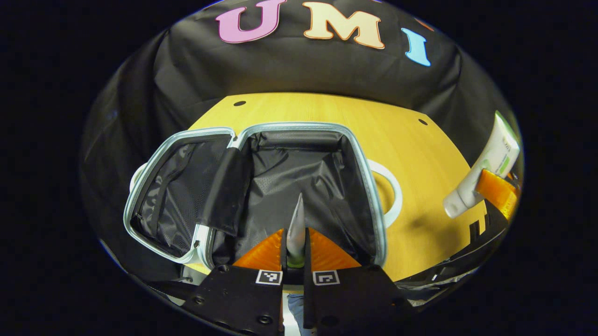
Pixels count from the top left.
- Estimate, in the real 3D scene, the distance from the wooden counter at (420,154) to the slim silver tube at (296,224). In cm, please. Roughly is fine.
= 49
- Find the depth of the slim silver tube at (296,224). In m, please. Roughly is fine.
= 0.11
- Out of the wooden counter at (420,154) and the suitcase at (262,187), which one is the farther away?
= wooden counter
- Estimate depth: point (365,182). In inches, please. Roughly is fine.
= 8
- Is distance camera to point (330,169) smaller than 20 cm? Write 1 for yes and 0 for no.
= 0
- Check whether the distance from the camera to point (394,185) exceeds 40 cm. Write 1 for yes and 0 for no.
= 0
